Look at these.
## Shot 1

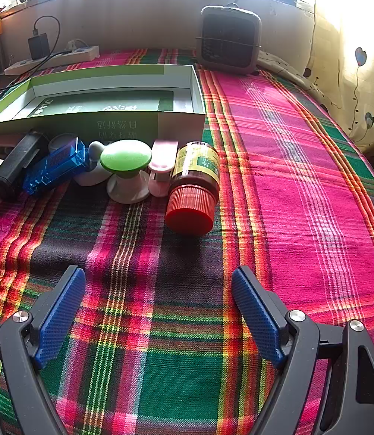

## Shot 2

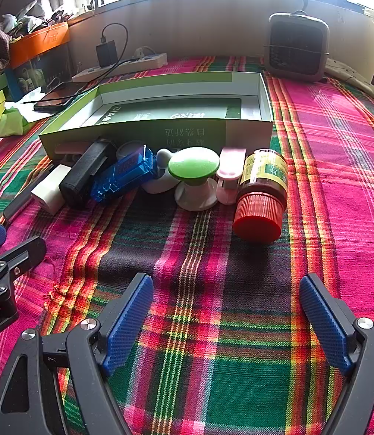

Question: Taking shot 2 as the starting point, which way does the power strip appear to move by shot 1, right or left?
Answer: Left

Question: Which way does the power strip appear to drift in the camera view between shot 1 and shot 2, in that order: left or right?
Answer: Right

